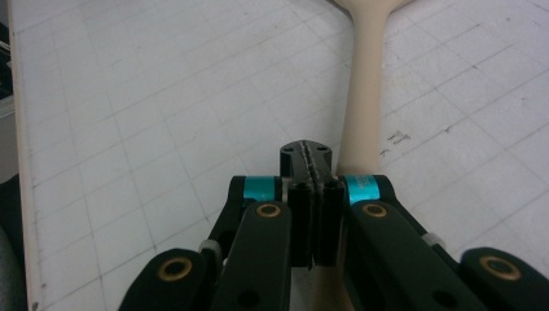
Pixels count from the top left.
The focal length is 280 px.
What's the depth of the spot at pixel x=69, y=296 in this frame, in inches? Answer in JSON.
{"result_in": 4}
Given the handle at x=367, y=83 and the spot at pixel x=170, y=35, return the one farther from the camera. Answer in JSON.
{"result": "spot at pixel x=170, y=35"}
Checking: how far is the spot at pixel x=60, y=248 from my camera right now, in inches? Answer in JSON.
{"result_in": 5}
I'd like to know the distance between the handle at x=367, y=83 and the spot at pixel x=69, y=296. [inches] Answer in JSON.
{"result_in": 6}
Distance from the spot at pixel x=140, y=215 to the spot at pixel x=235, y=25, in inches? Answer in JSON.
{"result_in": 5}
What's the z-distance of the spot at pixel x=140, y=215 from the camera, in inches? Answer in JSON.
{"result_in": 5}
Tell me how far into the scene the spot at pixel x=430, y=25 sits, measured from the camera. [inches] Answer in JSON.
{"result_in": 6}
Estimate how far the spot at pixel x=53, y=274 lies from the spot at pixel x=170, y=35 in the physical scene. [inches] Answer in JSON.
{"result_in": 6}
